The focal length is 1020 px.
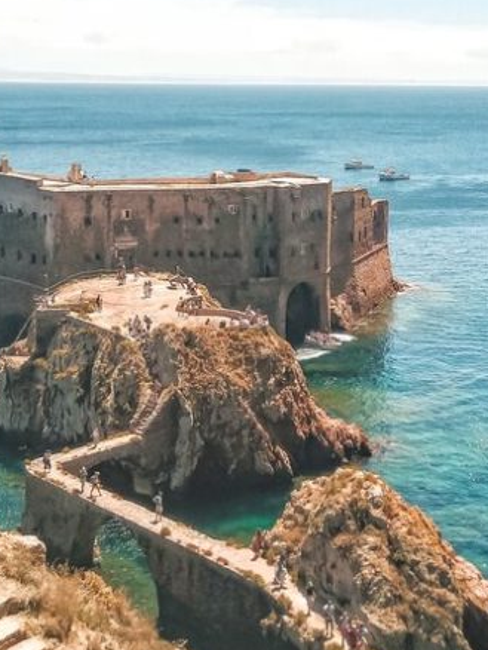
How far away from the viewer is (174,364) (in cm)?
4398

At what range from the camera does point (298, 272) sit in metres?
63.7

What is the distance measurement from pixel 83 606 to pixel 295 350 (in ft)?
140

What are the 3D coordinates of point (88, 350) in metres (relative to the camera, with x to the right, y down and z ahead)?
(-7.00, 1.10, 47.04)

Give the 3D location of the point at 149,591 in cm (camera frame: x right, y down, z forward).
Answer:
(-297, 833, 3395)

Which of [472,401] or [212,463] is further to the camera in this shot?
[472,401]

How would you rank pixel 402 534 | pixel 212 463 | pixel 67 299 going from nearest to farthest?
pixel 402 534
pixel 212 463
pixel 67 299

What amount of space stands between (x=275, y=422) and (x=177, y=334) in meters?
5.76

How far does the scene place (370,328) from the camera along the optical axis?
2681 inches

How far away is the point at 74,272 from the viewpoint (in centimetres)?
5791

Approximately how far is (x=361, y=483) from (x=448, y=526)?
10.2 meters

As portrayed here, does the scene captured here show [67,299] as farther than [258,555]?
Yes

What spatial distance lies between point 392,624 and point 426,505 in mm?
14222

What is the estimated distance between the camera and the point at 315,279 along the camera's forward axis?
6516cm

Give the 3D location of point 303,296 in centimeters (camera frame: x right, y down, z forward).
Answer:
(384, -189, 6615)

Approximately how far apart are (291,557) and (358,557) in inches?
88.6

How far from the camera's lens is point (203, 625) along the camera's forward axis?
30.4m

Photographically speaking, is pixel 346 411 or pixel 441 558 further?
pixel 346 411

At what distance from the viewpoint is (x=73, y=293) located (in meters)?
53.4

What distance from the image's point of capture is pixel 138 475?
140 feet

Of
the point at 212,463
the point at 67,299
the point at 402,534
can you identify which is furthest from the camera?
the point at 67,299

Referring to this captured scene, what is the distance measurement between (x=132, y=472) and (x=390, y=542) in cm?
1643

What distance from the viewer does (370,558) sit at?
28.3 m
